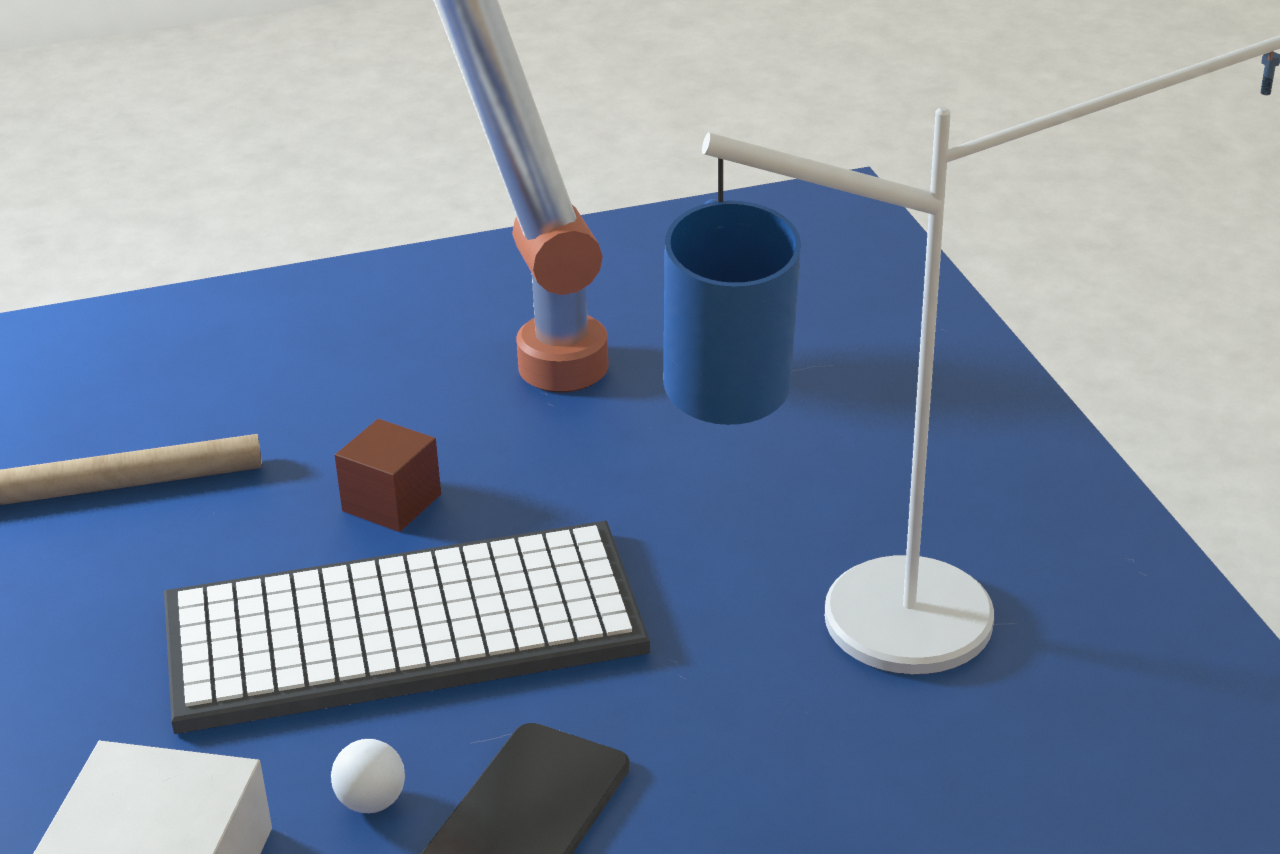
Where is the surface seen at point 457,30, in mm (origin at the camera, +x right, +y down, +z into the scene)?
(-124, -269, 1381)

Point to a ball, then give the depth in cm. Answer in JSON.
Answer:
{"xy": [368, 776], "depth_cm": 116.9}

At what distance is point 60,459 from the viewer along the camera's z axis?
149.7 centimetres

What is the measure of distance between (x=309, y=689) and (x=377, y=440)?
220 millimetres

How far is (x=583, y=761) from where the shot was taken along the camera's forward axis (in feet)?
3.985

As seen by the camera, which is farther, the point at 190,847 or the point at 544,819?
the point at 544,819

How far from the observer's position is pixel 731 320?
43.22 inches

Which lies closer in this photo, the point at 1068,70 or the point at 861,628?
the point at 861,628

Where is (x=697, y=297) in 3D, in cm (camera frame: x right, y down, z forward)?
(3.1, -7.0, 109.4)

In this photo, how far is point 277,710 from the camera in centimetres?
126.0

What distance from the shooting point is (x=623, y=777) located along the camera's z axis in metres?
1.210

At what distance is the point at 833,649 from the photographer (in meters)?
1.305

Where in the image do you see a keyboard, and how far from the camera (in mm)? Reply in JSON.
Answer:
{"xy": [397, 625], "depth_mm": 1308}

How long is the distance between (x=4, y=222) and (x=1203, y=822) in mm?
2720

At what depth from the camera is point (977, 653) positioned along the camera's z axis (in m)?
1.292

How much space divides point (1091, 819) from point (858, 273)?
628mm

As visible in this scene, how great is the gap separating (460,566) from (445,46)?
2.765 m

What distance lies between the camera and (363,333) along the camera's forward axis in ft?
5.350

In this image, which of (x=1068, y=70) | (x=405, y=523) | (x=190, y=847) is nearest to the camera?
(x=190, y=847)
